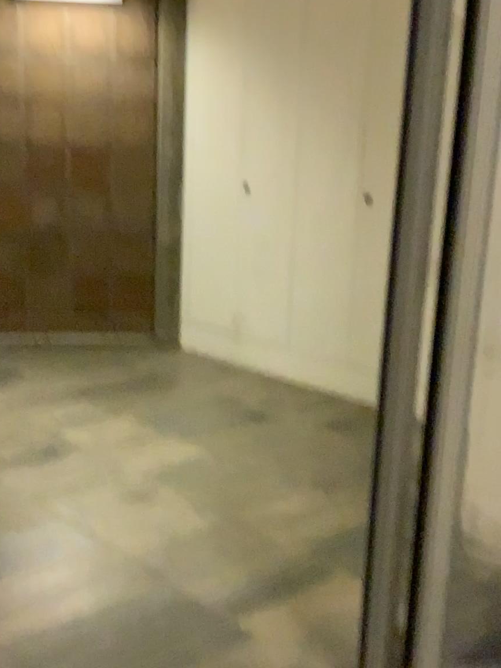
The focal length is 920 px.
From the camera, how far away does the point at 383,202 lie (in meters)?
4.41

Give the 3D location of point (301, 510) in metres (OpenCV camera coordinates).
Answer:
(0.18, 0.64, 3.32)

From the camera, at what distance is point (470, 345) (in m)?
1.96

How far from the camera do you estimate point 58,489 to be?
3.39 m

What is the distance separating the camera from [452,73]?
6.18 feet

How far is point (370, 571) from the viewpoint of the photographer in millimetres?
2177

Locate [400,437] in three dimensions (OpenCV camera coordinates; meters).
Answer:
(0.33, 0.23, 2.04)

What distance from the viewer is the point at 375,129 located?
4398mm

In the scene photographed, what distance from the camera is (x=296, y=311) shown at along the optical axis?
4.98 metres

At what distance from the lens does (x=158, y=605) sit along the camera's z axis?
259 centimetres

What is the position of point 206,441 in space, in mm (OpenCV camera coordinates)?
(-193, 465, 3985)

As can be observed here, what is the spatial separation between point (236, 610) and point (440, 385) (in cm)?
102

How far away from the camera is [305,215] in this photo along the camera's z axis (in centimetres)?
484
